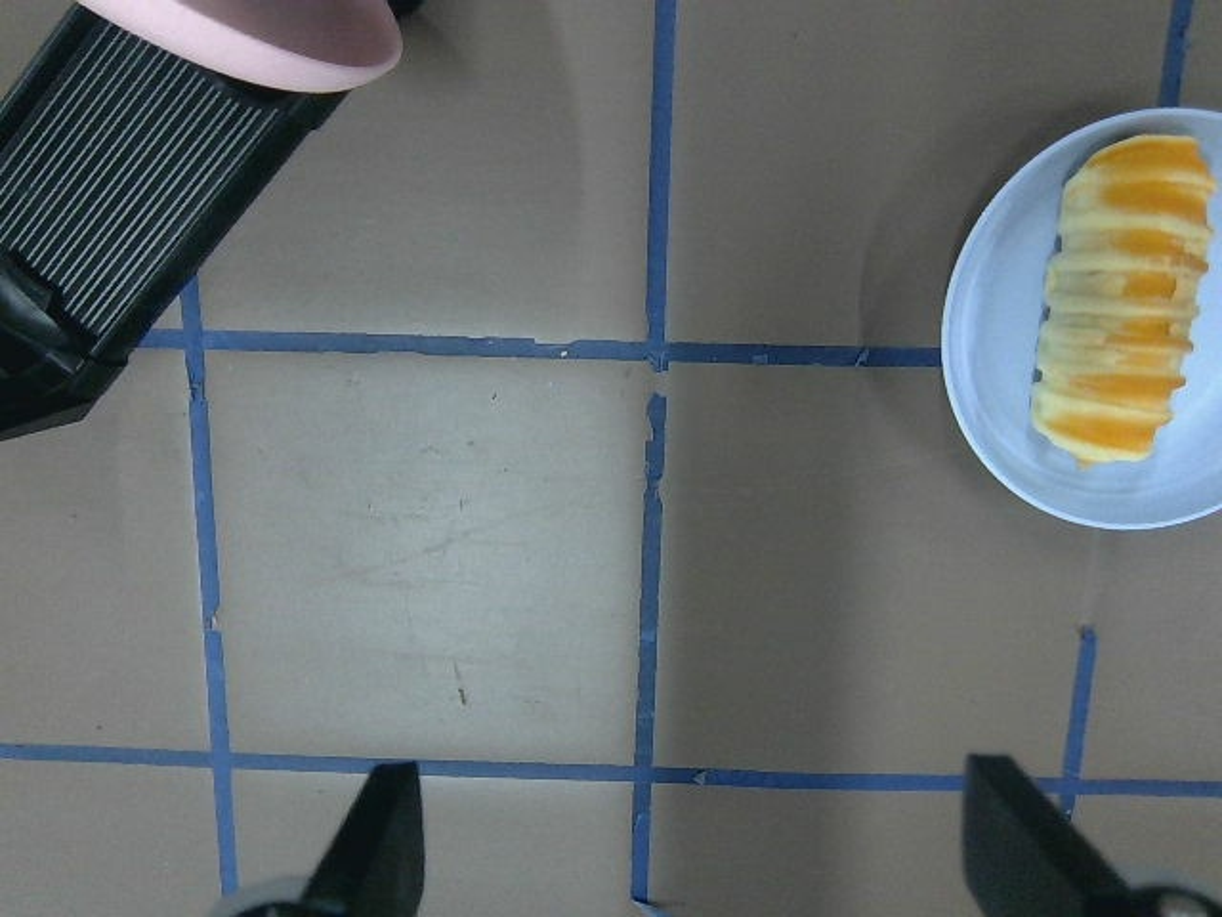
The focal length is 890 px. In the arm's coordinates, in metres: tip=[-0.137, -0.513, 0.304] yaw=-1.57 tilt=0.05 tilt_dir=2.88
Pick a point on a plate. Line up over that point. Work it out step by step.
Plate: pixel (995, 295)
Where the gripper would land: (650, 479)
Offset right in the image ≈ 0.171 m
Offset up in the image ≈ 0.091 m
Image right, in the arm's axes = (cos(yaw), sin(yaw)) = (cos(-1.57), sin(-1.57)) = (0.001, -1.000)
Image up, in the arm's axes = (-sin(yaw), cos(yaw)) = (1.000, 0.001)
Move = offset right · image right + offset up · image up = 0.171 · (0.001, -1.000) + 0.091 · (1.000, 0.001) = (0.091, -0.171) m
New position = tip + move = (-0.137, -0.513) + (0.091, -0.171) = (-0.046, -0.684) m
Distance to move = √(0.091² + (-0.171)²) = 0.194 m
Lined up before the move (within 0.02 m)? 0.194 ≥ 0.02, so no
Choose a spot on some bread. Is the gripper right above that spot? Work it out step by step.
Bread: pixel (1127, 272)
Where the gripper would land: (650, 479)
Offset right in the image ≈ 0.213 m
Offset up in the image ≈ 0.099 m
Image right, in the arm's axes = (cos(yaw), sin(yaw)) = (cos(-1.57), sin(-1.57)) = (0.001, -1.000)
Image up, in the arm's axes = (-sin(yaw), cos(yaw)) = (1.000, 0.001)
Move = offset right · image right + offset up · image up = 0.213 · (0.001, -1.000) + 0.099 · (1.000, 0.001) = (0.099, -0.213) m
New position = tip + move = (-0.137, -0.513) + (0.099, -0.213) = (-0.038, -0.726) m
Distance to move = √(0.099² + (-0.213)²) = 0.235 m
Lined up (within 0.02 m)? 0.235 ≥ 0.02, so no
